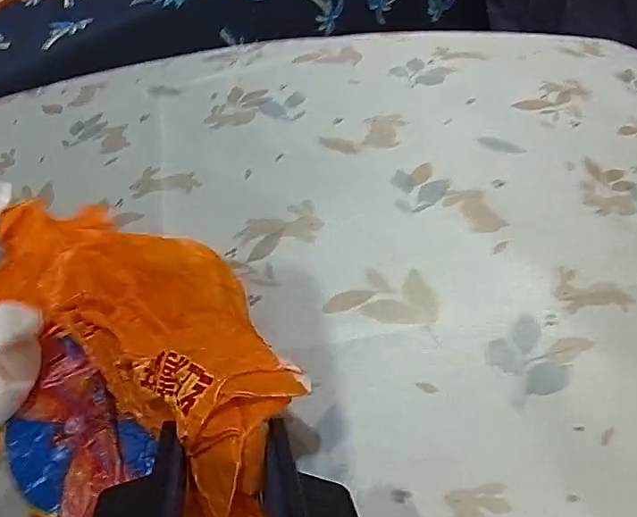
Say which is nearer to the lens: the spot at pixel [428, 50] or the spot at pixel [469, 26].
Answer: spot at pixel [428, 50]
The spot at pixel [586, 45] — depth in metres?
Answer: 0.283
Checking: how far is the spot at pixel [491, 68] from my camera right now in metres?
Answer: 0.260
